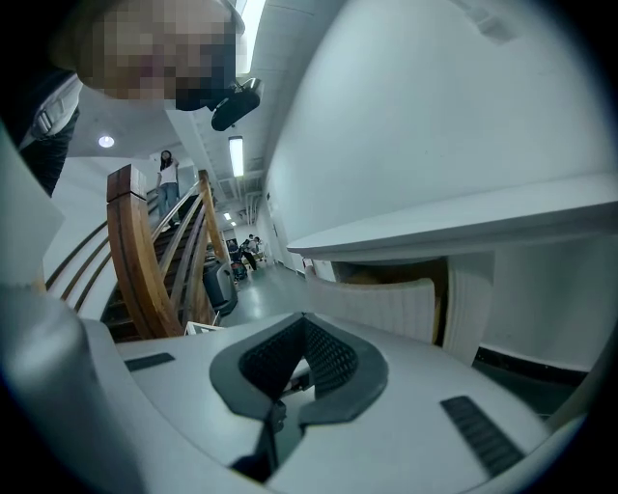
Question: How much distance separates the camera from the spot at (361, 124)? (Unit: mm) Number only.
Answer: 681

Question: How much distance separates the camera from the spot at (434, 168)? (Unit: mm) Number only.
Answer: 449

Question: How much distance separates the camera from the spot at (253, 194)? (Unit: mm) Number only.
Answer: 3960

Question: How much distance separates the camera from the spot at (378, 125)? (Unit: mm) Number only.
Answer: 596

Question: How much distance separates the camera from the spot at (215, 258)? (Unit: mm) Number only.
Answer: 1933

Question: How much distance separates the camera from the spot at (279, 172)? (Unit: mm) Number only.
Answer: 2194

